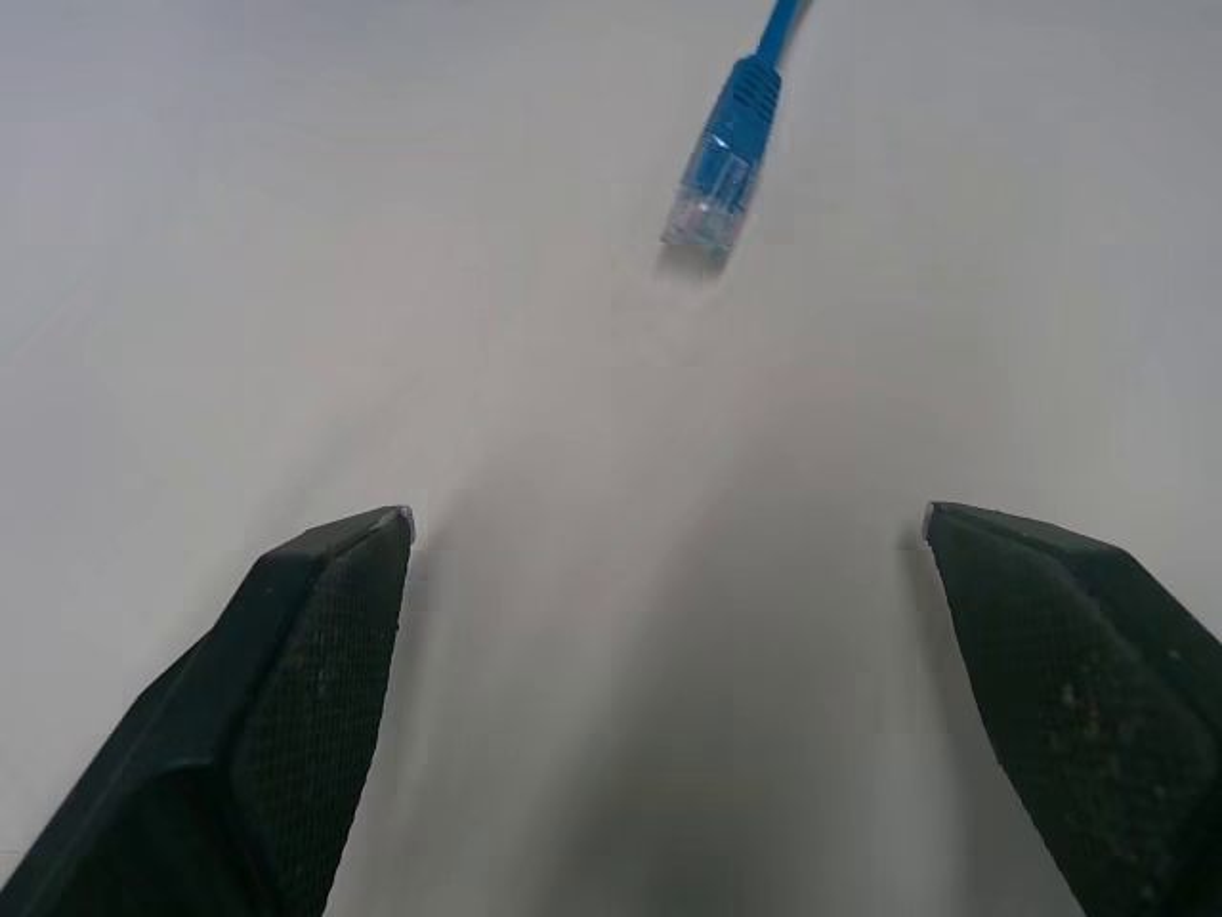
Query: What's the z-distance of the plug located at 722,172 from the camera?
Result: around 13.2 centimeters
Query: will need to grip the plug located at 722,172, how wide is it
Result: around 1.2 centimeters
